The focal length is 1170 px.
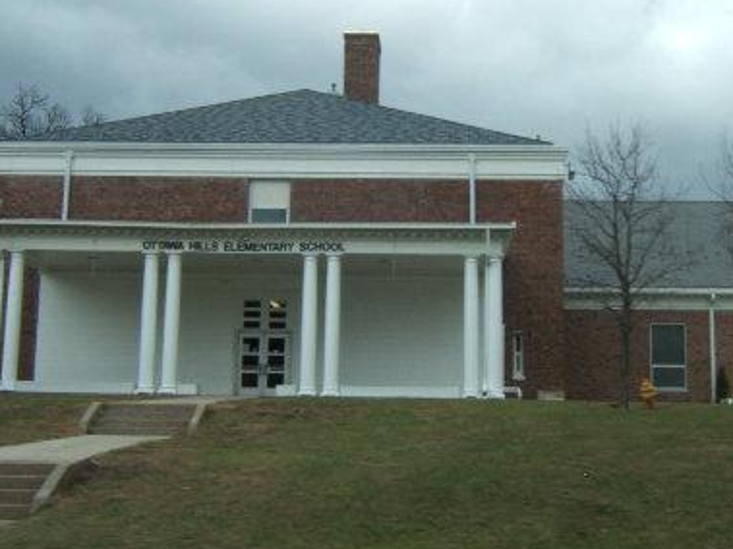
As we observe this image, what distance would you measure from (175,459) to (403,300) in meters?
14.2

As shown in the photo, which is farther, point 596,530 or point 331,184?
point 331,184

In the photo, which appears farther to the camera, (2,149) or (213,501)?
(2,149)

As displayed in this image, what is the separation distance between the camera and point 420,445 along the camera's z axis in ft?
62.4

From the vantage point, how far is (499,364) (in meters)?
28.1

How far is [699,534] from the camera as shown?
13.5 m

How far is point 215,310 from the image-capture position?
32.3m

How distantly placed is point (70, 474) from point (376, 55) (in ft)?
79.7

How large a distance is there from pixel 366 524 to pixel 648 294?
23.8m

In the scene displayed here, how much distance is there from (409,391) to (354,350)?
184 cm

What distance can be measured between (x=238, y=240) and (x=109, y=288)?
532 centimetres

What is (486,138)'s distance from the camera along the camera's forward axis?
110ft

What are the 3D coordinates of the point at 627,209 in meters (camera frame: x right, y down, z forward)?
(7.14, -1.77, 31.93)

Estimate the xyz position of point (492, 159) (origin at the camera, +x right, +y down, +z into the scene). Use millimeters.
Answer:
(3514, -3216, 32674)

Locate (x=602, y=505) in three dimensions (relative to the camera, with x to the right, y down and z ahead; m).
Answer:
(2.95, 2.88, 14.66)

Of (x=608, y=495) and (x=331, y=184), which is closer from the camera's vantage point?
(x=608, y=495)

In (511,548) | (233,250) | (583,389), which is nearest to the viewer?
(511,548)

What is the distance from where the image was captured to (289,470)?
55.5 feet

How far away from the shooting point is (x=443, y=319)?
31588 millimetres

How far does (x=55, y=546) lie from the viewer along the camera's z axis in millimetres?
12880

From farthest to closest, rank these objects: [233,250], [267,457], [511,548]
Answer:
[233,250] → [267,457] → [511,548]

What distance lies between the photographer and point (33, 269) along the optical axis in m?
33.2

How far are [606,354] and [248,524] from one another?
78.0ft
